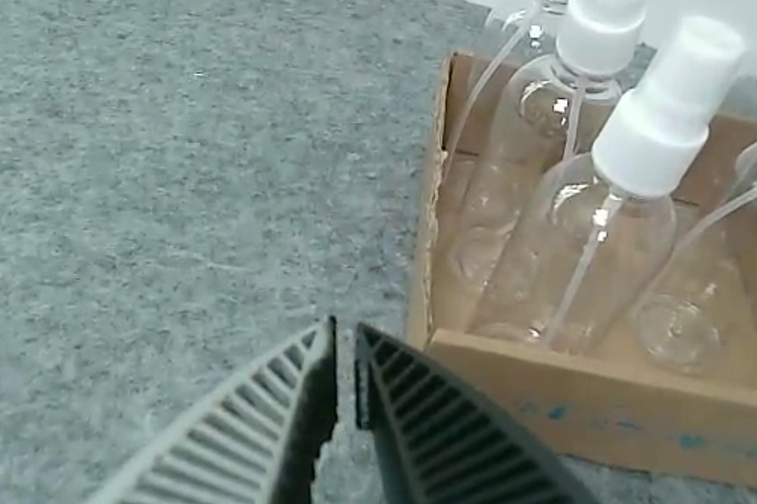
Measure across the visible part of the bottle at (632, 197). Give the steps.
Physical span ≈ 3.3 cm
Endpoints: (568, 161), (677, 223)
Span in the image = √((677 - 568)² + (223 - 161)²) = 125 px
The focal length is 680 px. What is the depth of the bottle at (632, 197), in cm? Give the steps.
Depth = focal length · physical span / span in the image = 680 · 3.3 / 125 = 18.0 cm
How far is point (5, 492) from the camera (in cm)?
18.1
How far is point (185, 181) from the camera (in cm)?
25.4
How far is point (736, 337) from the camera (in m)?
0.26
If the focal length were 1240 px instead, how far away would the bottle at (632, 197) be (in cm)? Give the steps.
Depth = focal length · physical span / span in the image = 1240 · 3.3 / 125 = 32.7 cm
